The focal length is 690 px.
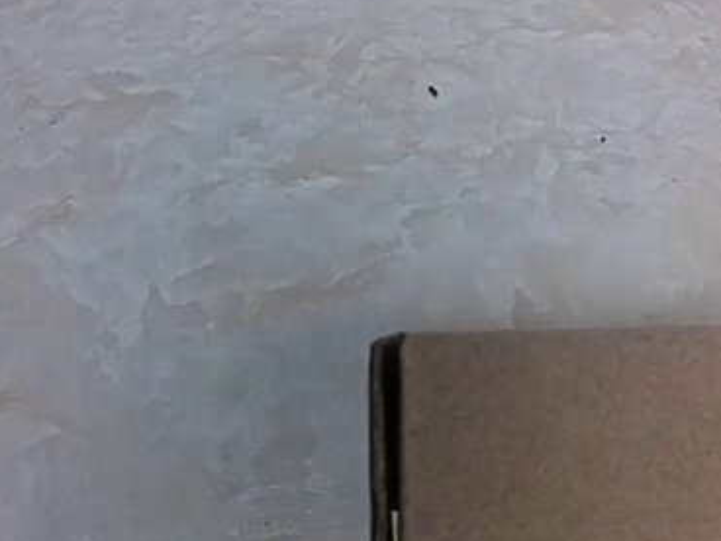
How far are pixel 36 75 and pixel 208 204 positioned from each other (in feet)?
0.418

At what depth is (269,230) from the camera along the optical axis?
0.219m

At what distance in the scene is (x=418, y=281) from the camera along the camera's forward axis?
205mm

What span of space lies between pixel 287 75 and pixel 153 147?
0.198 feet

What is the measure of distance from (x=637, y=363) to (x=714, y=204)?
18.6 cm

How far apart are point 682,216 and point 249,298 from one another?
0.145 m

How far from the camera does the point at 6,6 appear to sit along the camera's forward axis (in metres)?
0.324

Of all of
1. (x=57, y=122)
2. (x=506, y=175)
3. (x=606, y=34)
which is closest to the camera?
(x=506, y=175)

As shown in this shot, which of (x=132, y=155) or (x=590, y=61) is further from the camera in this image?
(x=590, y=61)

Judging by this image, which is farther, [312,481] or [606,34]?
[606,34]

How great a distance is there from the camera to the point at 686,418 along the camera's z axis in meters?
0.061

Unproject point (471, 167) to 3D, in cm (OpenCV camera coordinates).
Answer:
(3.8, -3.5, 23.3)

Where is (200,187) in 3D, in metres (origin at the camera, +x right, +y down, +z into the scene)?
(-0.055, -0.029, 0.232)

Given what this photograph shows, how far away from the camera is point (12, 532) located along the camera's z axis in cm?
16.1

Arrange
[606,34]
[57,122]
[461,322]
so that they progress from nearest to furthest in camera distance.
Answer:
[461,322], [57,122], [606,34]

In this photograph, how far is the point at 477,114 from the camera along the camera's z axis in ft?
0.820

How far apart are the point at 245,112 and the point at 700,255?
6.68 inches

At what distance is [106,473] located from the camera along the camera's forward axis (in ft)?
0.561

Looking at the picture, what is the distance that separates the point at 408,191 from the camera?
22.7 centimetres

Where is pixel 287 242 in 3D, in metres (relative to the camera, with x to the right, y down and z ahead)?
(-0.023, -0.009, 0.216)

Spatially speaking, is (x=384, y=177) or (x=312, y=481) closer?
(x=312, y=481)

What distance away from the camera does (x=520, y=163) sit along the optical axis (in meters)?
0.234

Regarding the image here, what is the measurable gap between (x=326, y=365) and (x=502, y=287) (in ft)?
0.188
